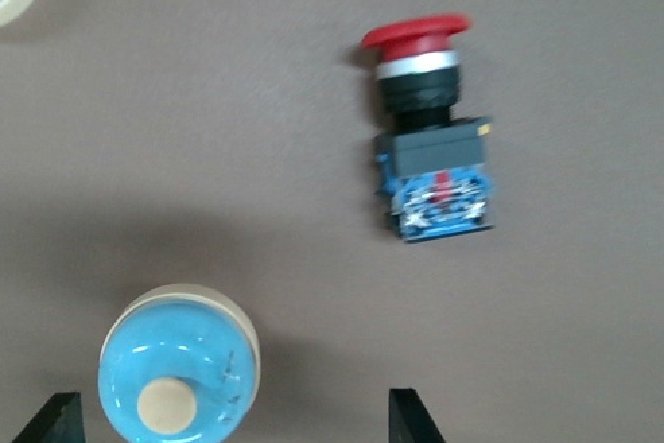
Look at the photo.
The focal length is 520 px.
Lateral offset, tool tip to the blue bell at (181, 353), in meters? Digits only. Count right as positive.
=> -0.020
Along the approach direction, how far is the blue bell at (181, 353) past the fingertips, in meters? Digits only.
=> 0.021
